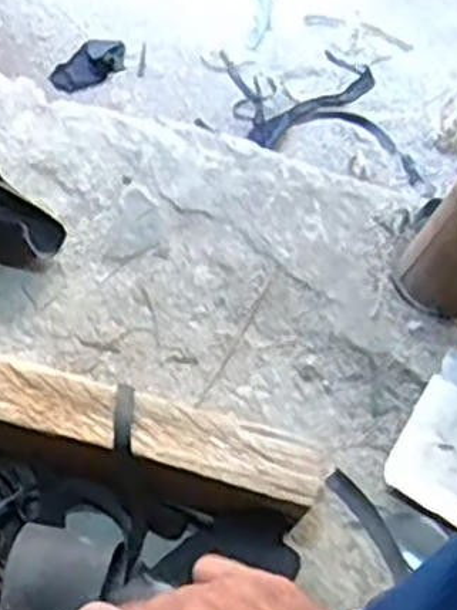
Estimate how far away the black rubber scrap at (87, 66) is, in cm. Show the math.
Opposite edges: (54, 86), (123, 43)
Actual size ≈ 12.7 cm
Size in pixels = sqrt((123 - 54)^2 + (86 - 43)^2) = 81 px
Focal length ≈ 900 px
Distance = focal length * actual size / size in pixels = 900 * 12.7 / 81 = 141.1 cm
